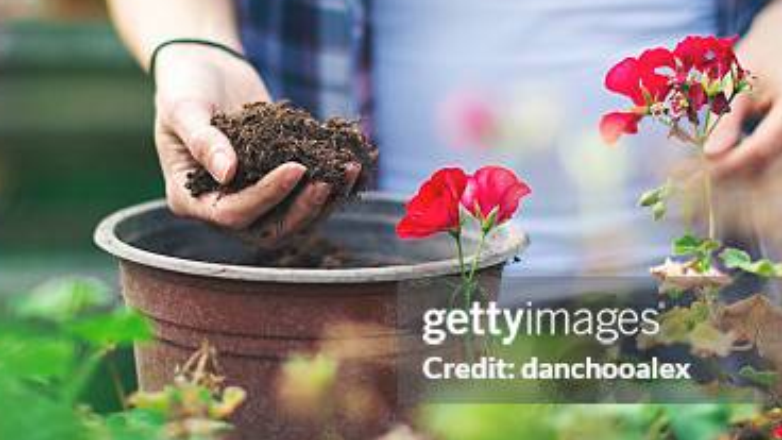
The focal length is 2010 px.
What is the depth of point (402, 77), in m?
1.669
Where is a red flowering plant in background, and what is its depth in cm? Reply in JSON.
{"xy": [706, 258], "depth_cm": 116.3}
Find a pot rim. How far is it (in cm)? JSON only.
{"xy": [175, 264], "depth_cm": 122.3}
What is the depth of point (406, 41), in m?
1.664
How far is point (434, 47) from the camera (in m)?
1.657
